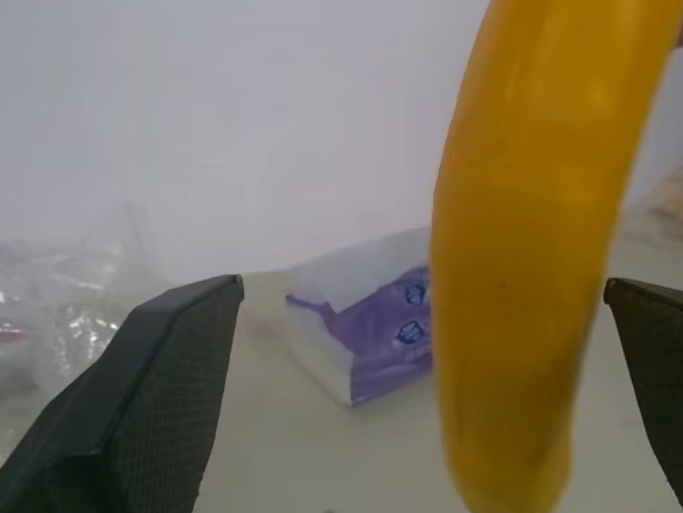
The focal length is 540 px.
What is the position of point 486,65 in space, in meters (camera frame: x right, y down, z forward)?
(0.022, -0.030, 0.081)

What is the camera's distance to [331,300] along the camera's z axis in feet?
1.29

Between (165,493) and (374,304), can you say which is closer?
(165,493)

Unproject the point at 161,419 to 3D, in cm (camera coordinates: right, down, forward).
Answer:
(-2.3, 2.0, 6.9)

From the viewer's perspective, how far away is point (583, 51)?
0.08 meters

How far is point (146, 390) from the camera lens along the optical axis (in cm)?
6.5

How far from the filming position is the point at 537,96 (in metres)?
0.08

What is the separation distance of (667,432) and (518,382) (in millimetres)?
24

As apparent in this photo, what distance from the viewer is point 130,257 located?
0.47 metres

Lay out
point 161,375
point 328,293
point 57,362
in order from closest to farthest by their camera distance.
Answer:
point 161,375 < point 57,362 < point 328,293

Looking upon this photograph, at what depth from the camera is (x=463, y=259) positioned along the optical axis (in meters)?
0.08

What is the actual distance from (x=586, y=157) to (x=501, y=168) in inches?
0.53

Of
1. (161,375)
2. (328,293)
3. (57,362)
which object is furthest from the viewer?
(328,293)

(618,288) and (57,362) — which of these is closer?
(618,288)

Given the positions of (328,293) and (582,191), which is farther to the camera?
(328,293)

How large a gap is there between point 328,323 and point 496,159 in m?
0.32

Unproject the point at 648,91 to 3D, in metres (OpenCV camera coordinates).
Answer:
(0.048, -0.026, 0.080)

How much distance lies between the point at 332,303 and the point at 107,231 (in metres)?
0.23

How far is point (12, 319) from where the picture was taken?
338 mm

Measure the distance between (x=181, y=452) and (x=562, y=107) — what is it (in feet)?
0.24

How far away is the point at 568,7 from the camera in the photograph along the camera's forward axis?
0.07 meters

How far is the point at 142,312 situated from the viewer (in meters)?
0.08
